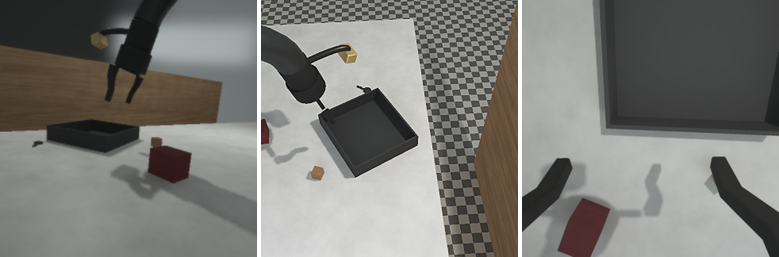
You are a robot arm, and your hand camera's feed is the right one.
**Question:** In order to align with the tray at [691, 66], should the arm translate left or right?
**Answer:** Right.

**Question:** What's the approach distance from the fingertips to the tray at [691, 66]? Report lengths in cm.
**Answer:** 12.2 centimetres.

